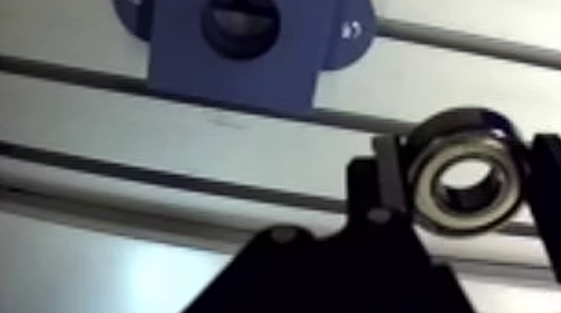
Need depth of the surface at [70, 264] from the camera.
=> Roughly 380 millimetres from the viewpoint.
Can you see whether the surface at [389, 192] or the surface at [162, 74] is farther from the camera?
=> the surface at [162, 74]
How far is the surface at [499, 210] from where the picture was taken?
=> Looks like 174 millimetres.
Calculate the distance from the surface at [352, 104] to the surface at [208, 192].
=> Straight line: 90 millimetres.
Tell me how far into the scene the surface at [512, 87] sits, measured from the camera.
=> The surface at [512, 87] sits about 329 millimetres away.
